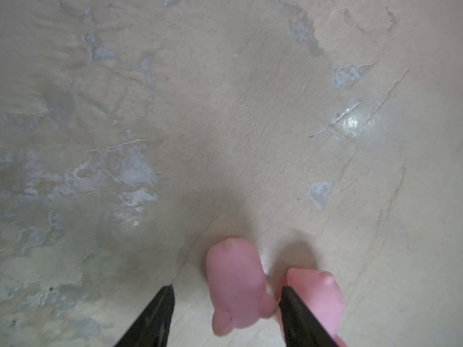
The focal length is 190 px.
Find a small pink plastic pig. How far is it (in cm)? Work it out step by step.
Location: (243, 301)
Edge pixels: (209, 292), (264, 273)
Size in pixels = sqrt((264 - 209)^2 + (292 - 273)^2) = 58 px
Actual size ≈ 2.8 cm
Distance from the camera = focal length * actual size / size in pixels = 190 * 2.8 / 58 = 9.2 cm
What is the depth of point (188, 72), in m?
0.108
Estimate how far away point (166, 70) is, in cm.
10.6
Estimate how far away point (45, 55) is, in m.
0.098
